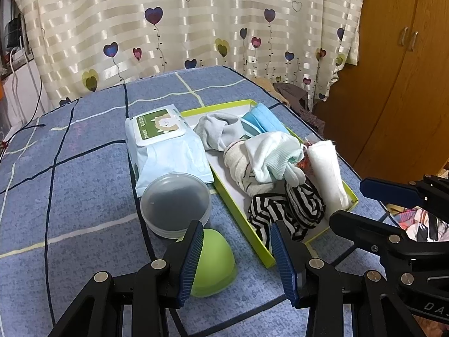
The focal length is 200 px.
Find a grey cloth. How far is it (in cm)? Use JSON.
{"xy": [217, 129], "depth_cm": 26.9}
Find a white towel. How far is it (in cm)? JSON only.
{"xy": [321, 154], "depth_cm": 23.8}
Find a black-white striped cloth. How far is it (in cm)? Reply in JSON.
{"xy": [300, 208], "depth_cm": 21.7}
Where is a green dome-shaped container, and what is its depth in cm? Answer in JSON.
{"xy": [215, 274], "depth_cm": 14.2}
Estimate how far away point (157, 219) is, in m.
0.170
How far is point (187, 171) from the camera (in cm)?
23.2
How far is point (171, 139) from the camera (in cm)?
22.6
